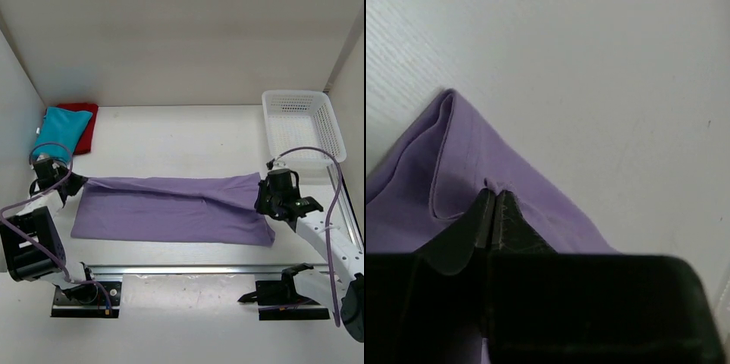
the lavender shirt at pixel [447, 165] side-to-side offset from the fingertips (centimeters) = 3.0 to the left
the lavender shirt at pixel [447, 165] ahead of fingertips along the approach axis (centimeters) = 3.8
